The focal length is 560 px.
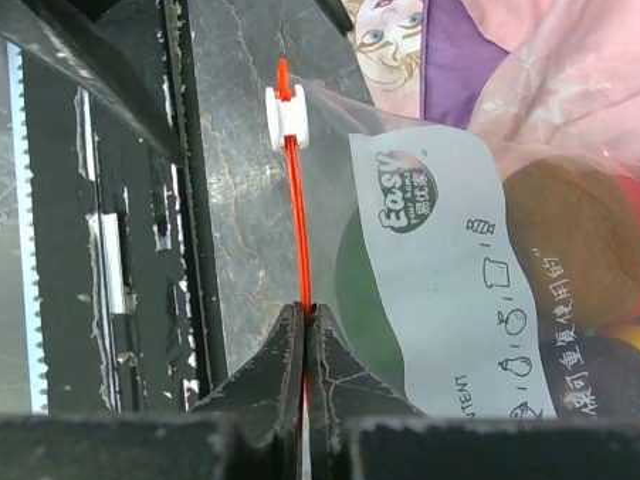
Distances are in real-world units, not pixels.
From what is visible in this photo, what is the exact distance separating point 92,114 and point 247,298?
176 millimetres

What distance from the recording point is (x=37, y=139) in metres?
0.402

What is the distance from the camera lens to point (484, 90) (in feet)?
1.064

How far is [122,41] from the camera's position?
0.398 m

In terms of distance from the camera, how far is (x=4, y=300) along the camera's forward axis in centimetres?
39.6

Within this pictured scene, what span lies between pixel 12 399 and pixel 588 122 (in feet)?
1.366

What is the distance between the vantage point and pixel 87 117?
395 mm

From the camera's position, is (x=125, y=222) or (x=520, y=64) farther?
(x=125, y=222)

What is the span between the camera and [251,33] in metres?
0.378

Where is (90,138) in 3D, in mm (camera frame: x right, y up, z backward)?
(-164, 72, -393)

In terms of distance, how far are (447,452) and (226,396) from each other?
58 mm

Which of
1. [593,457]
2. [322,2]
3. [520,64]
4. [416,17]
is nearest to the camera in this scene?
[593,457]

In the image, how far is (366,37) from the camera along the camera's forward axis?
34.9 centimetres

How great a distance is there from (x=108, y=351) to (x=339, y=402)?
1.086ft

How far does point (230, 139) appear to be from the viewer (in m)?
0.373

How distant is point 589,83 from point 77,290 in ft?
1.149

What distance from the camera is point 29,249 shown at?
1.296ft

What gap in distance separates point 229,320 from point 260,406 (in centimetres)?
28.7

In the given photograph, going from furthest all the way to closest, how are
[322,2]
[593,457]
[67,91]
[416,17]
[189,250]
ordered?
[67,91]
[189,250]
[416,17]
[322,2]
[593,457]

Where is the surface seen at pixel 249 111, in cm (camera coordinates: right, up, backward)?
(-4.8, 8.6, -37.2)

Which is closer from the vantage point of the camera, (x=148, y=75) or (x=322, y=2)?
(x=322, y=2)

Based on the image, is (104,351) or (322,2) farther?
(104,351)

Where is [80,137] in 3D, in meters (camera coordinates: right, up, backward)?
(-0.172, 0.074, -0.395)
